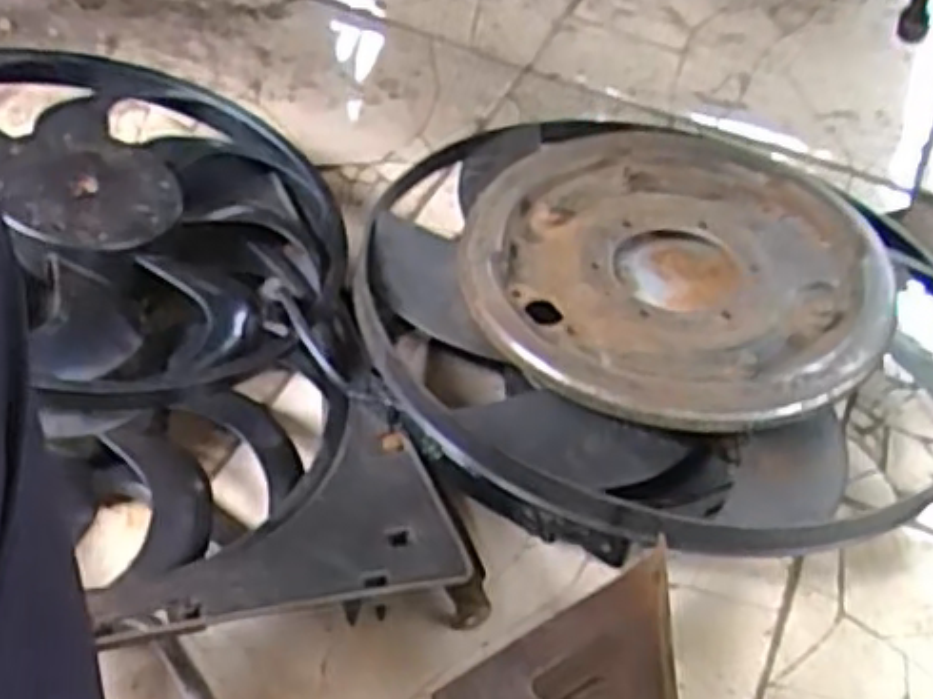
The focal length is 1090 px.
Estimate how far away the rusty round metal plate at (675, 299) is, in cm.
76.9
